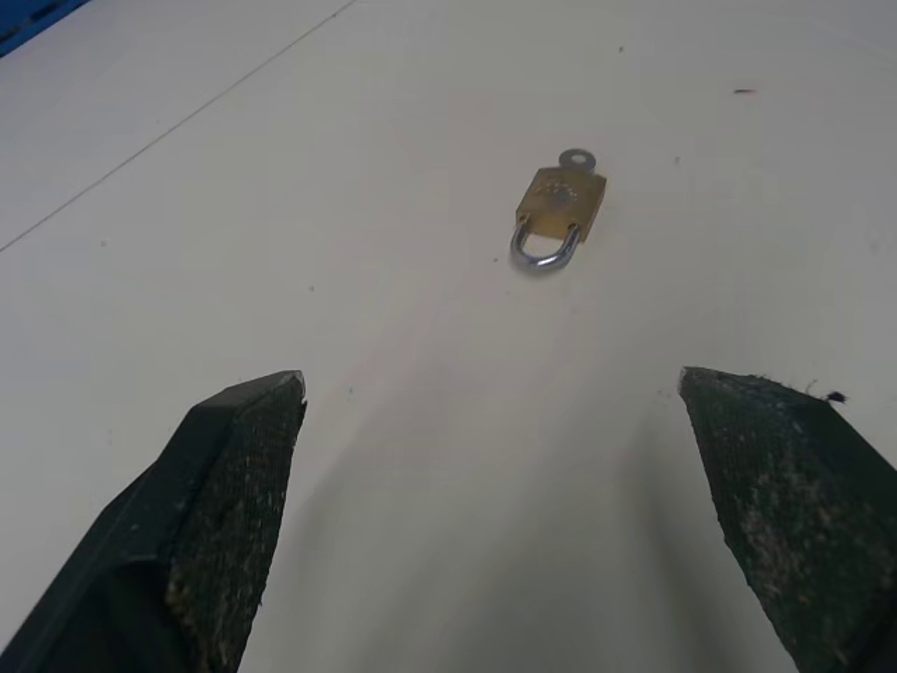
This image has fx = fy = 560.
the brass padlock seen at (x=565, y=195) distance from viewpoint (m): 0.17
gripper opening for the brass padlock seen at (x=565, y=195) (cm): 2
